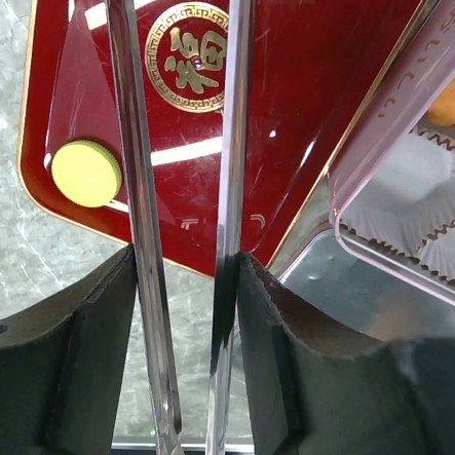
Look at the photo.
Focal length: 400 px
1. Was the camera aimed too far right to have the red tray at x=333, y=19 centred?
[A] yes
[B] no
B
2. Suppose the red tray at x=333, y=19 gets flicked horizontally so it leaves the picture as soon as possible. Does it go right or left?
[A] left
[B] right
B
